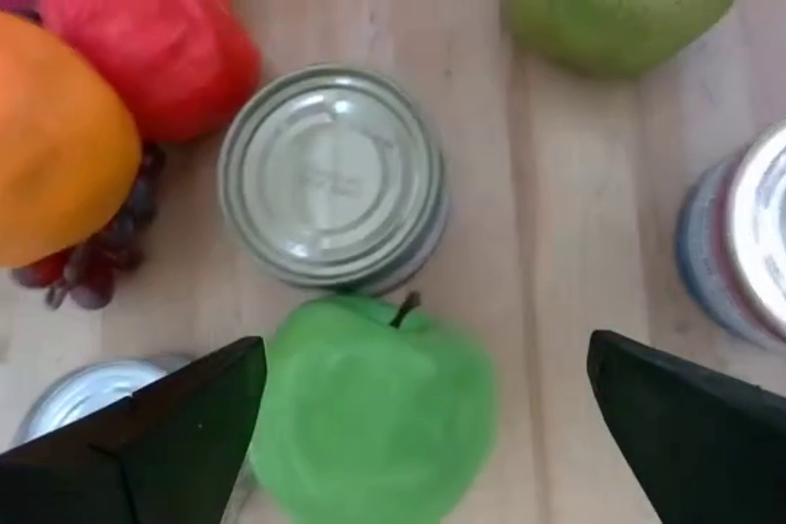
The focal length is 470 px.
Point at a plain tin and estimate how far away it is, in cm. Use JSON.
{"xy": [331, 175], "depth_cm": 16.1}
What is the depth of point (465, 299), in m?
0.192
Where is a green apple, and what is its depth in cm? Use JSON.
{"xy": [370, 415], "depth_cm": 13.4}
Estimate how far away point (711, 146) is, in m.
0.184
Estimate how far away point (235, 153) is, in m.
0.166
